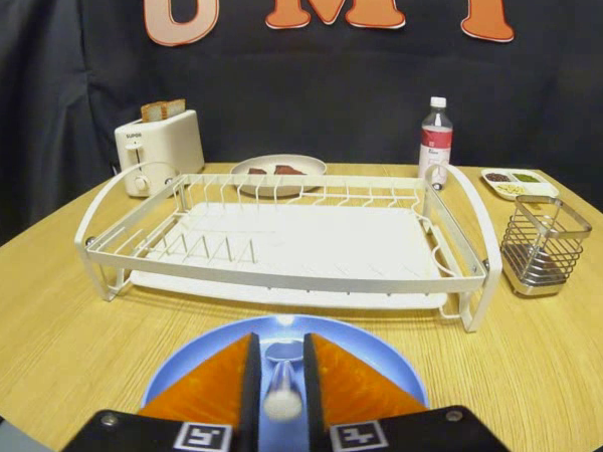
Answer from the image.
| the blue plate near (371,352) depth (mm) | 240 |
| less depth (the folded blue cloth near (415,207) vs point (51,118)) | folded blue cloth not found |
